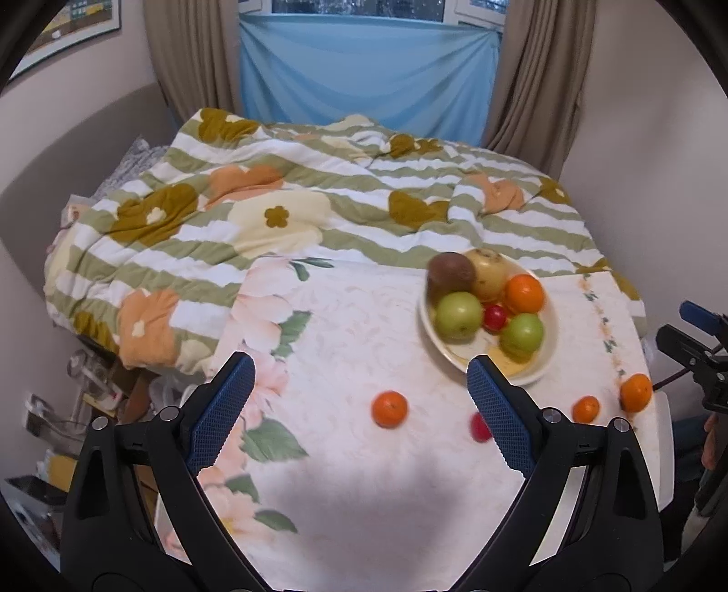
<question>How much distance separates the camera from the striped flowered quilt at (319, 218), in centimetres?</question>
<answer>about 71.8 centimetres</answer>
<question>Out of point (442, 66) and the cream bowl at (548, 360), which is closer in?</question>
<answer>the cream bowl at (548, 360)</answer>
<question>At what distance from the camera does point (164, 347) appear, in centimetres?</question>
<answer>about 49.7 centimetres</answer>
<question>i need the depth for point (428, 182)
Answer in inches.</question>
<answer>about 34.7 inches</answer>
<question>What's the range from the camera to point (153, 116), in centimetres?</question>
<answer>about 93.7 centimetres</answer>
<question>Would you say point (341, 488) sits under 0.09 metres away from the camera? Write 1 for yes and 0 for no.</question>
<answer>0</answer>
